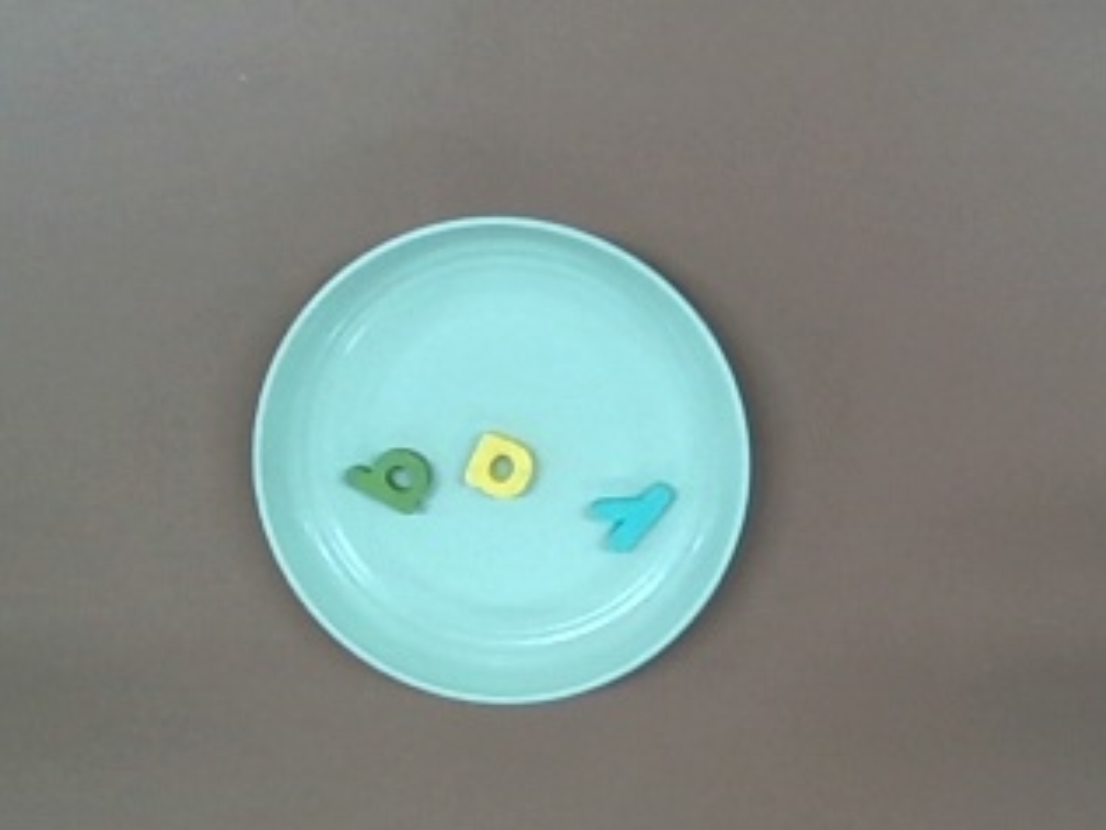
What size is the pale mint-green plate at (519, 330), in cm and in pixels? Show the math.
True span ≈ 19.9 cm
Edges: (257, 460), (750, 460)
Span in the image = 750 - 257 = 493 px
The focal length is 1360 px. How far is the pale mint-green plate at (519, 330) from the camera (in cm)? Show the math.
Depth = focal length * true span / span in the image = 1360 * 19.9 / 493 = 54.9 cm
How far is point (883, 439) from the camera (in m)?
0.560
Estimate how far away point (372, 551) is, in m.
0.568
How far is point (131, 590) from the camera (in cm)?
57.8
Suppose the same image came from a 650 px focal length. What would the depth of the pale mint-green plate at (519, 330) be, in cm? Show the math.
Depth = focal length * true span / span in the image = 650 * 19.9 / 493 = 26.2 cm
